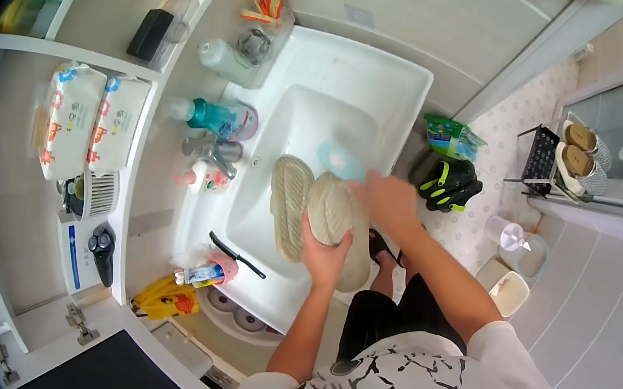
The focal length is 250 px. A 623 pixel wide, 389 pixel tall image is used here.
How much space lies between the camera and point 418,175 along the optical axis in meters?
1.09

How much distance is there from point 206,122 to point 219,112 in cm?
4.6

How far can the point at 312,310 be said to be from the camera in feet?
1.44

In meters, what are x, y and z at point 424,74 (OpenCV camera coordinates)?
(0.255, -0.281, 0.479)

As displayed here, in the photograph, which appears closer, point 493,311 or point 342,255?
point 493,311

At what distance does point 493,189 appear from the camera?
1152 millimetres

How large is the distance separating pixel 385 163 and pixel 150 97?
497mm

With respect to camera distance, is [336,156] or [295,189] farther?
[295,189]

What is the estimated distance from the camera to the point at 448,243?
4.164ft

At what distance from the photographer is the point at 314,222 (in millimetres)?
493

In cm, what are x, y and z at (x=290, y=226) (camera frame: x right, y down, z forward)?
(-5.7, 8.6, 67.5)

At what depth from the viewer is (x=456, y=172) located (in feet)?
2.99

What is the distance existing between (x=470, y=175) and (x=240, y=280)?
97.3cm

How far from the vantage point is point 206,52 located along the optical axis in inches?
15.26

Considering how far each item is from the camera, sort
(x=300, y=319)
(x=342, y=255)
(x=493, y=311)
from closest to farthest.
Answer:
(x=493, y=311)
(x=300, y=319)
(x=342, y=255)

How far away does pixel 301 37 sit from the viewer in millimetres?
589

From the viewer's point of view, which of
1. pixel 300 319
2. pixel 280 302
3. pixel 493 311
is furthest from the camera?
pixel 280 302

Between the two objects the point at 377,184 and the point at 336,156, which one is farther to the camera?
the point at 336,156

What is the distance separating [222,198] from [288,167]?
0.704 feet

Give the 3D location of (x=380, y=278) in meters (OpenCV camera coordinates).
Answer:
(0.329, 0.409, 1.118)

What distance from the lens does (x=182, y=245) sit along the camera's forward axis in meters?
0.70

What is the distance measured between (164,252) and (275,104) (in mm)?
573

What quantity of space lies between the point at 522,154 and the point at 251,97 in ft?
4.90
